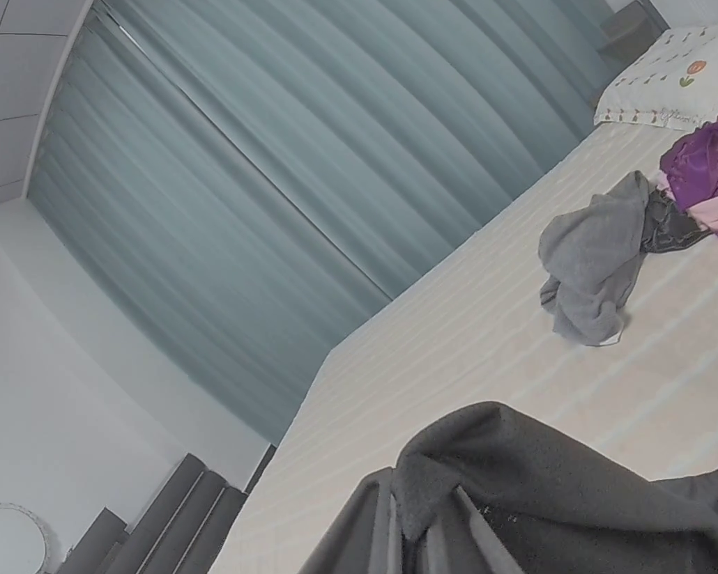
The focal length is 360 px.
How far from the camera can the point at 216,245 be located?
2.029 m

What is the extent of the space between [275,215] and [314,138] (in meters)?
0.455

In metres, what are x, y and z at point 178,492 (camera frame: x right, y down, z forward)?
(-1.207, 1.323, 2.057)

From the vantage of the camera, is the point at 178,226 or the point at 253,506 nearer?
the point at 253,506

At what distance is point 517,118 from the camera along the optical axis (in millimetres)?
1385

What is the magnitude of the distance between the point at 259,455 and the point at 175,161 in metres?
2.142

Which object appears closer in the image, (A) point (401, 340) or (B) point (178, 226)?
(A) point (401, 340)

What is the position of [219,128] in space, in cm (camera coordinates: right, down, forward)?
(-72.9, -80.9, 173.1)

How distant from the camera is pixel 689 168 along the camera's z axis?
35.3 cm

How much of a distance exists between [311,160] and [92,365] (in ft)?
6.618

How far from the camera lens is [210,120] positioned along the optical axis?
5.651ft

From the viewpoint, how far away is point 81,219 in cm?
226.0

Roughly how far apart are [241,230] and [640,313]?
188.9cm

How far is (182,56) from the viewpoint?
1608 mm

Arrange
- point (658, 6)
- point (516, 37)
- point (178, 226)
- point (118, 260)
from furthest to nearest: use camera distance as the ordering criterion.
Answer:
point (118, 260), point (178, 226), point (516, 37), point (658, 6)

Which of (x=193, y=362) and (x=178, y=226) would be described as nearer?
(x=178, y=226)

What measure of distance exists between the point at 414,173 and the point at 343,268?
61.4cm

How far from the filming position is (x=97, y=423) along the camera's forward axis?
2.186 m

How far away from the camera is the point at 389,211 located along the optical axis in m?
1.703

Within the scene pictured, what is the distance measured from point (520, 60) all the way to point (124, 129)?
2.163m

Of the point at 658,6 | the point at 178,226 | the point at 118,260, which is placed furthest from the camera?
the point at 118,260

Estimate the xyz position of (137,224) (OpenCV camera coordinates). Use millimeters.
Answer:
(-1424, -394, 2126)

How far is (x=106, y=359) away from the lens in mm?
2225
